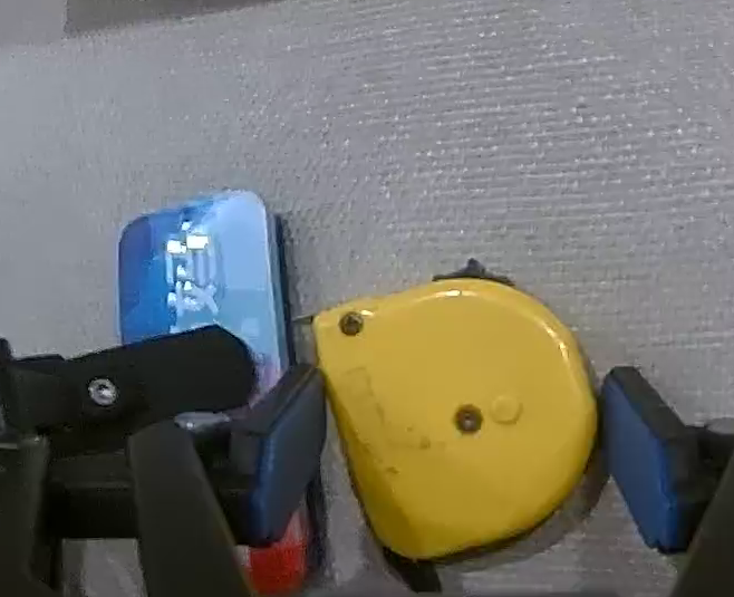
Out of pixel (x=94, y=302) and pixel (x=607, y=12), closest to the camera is pixel (x=607, y=12).
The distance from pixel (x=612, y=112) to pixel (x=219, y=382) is 102 mm.
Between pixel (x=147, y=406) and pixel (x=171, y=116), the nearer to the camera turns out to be pixel (x=147, y=406).
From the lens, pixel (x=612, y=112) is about 171 mm away.
